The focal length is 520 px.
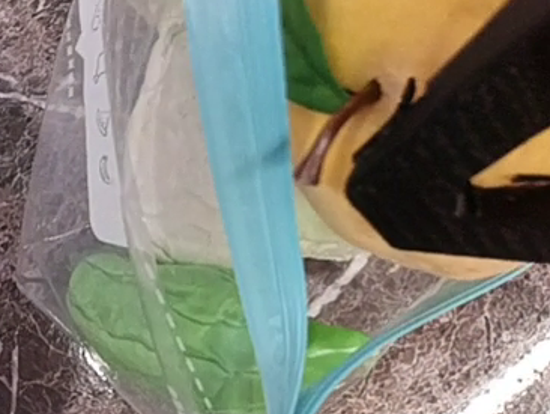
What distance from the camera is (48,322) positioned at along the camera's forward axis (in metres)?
0.218

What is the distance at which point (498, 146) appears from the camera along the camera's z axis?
5.3 centimetres

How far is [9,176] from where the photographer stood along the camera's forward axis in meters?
0.231

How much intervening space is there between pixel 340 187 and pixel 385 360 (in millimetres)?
158

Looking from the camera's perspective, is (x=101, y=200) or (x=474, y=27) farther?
(x=101, y=200)

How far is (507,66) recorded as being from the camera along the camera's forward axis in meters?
0.045

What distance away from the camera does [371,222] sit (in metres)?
0.075

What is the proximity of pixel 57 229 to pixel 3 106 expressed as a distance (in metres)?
0.075

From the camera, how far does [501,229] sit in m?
0.063

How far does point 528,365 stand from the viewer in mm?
212

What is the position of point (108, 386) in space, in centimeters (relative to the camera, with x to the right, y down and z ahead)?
(-7.3, 8.0, 21.3)

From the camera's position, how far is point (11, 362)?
8.43 inches

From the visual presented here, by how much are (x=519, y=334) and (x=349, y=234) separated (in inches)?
6.77

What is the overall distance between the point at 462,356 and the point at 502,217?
17.3 cm

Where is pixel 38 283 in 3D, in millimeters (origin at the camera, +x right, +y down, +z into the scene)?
(-110, 37, 221)

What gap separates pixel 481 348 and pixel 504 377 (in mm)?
18

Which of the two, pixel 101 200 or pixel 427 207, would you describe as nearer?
pixel 427 207

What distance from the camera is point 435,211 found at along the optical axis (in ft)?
0.220

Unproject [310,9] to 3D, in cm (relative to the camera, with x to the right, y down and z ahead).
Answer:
(0.5, -3.0, 7.4)

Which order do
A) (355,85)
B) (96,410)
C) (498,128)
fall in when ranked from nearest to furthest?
(498,128) < (355,85) < (96,410)

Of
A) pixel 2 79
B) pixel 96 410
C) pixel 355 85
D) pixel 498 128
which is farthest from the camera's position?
pixel 2 79

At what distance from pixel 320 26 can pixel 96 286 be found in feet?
0.585

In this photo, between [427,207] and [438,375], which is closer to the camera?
[427,207]
